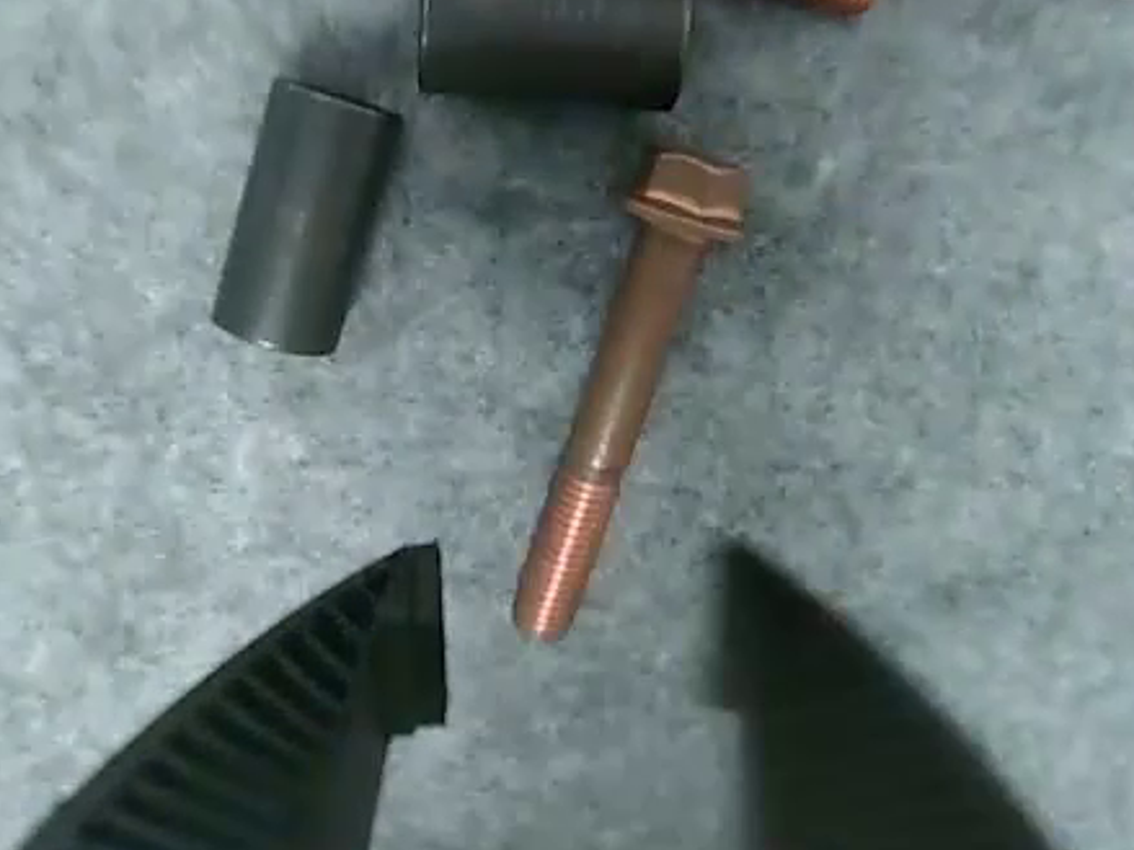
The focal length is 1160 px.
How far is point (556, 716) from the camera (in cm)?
18.6
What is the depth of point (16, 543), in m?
0.177
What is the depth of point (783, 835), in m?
0.085
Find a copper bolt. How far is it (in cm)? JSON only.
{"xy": [626, 383], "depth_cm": 16.3}
